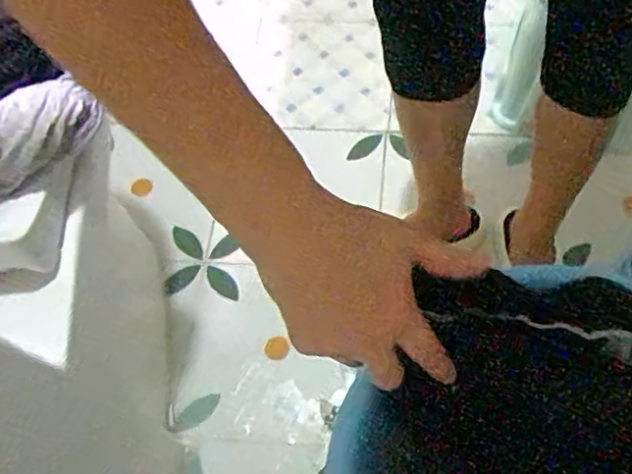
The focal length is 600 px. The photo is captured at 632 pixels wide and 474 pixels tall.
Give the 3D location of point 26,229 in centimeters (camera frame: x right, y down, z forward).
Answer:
(-26.8, -0.5, 59.9)

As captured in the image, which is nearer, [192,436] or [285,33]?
[192,436]

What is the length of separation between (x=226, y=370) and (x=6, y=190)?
462 mm

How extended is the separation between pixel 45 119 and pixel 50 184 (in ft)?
0.201

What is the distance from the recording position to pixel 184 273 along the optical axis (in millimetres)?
1062

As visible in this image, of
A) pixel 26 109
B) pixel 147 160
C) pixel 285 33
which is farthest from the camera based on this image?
pixel 285 33

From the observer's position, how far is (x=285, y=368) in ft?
3.148

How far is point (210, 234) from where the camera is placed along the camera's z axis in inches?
43.52

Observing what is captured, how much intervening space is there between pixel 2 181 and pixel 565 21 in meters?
0.604

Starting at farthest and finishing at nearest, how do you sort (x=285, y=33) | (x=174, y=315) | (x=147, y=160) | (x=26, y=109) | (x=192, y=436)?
1. (x=285, y=33)
2. (x=147, y=160)
3. (x=174, y=315)
4. (x=192, y=436)
5. (x=26, y=109)

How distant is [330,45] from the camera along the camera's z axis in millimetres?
1317

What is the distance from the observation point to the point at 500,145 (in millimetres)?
1116

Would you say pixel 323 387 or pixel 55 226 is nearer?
pixel 55 226

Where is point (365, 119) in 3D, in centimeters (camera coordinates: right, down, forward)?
(10.1, -22.5, 117.5)

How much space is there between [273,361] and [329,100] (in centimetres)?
53.3

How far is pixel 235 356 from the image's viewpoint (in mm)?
976

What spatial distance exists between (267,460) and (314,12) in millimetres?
945

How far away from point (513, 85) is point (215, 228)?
61.2cm

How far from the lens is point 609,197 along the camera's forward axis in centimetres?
111.5

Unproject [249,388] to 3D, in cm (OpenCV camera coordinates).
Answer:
(-10.0, 24.0, 95.2)

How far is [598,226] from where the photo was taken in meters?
1.114

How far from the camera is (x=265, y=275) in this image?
376mm

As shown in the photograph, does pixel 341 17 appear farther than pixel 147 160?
Yes
